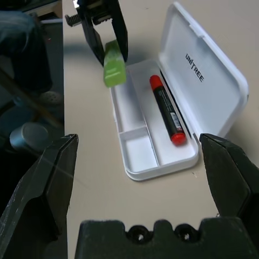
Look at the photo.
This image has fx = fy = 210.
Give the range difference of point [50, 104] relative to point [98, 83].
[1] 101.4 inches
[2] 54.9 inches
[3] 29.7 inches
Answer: 3
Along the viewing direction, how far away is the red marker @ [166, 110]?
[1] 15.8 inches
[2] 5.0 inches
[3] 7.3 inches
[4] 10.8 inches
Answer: 4
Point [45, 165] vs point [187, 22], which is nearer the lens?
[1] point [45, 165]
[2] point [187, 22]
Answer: 1
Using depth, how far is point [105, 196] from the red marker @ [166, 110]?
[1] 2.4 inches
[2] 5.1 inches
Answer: 2
